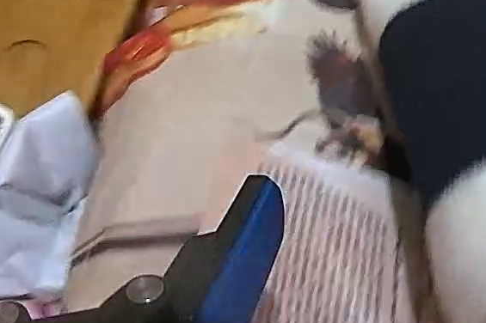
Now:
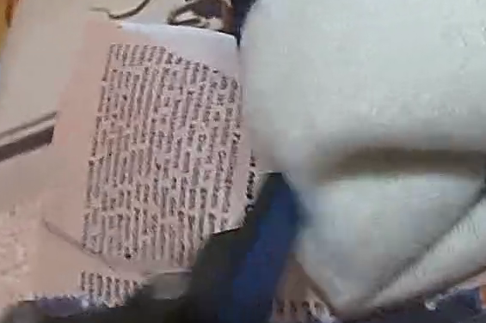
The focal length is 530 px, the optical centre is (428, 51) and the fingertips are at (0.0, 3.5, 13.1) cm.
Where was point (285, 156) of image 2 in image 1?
[474, 317]
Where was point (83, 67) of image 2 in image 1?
[228, 179]
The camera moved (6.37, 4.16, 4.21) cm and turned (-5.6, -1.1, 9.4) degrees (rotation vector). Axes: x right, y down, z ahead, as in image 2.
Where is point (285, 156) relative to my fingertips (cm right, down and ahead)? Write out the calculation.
In image 1: (474, 317)
Lens distortion: noticeable, but triangulation still works here
Without the rotation = (474, 317) rotated by (5.6, 1.1, -9.4) degrees = (519, 245)
Parallax in x = 519 - 285 = 234 px
Pixels from centre = 519 - 428 = 91 px
Depth = (focal length * move right - pixels from centre * move ahead) / parallax = (530 * 6.37 - 91 * 4.21) / 234 = (3376.1 - 383.11) / 234 = 2992.99 / 234 = 12.8 cm
Right of the camera ~ -3.6 cm
Down from the camera ~ 2.7 cm
From the fingertips = (right, down, depth) - fingertips = (-3.6, 2.7, 12.8) - (0.0, 3.5, 13.1) = (-3.6, -0.8, -0.3) cm
Is that point where the fingertips would close? maybe
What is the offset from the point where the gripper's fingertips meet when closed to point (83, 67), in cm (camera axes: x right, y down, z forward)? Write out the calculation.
In image 1: (228, 179)
Lens distortion: too large to triangulate
Depth by eye ~ 18.0 cm
Right of the camera ~ -13.9 cm
Down from the camera ~ 0.6 cm
From the fingertips = (right, down, depth) - fingertips = (-13.9, 0.6, 18.0) - (0.0, 3.5, 13.1) = (-13.9, -2.9, 4.9) cm
Is that point where the fingertips would close? no
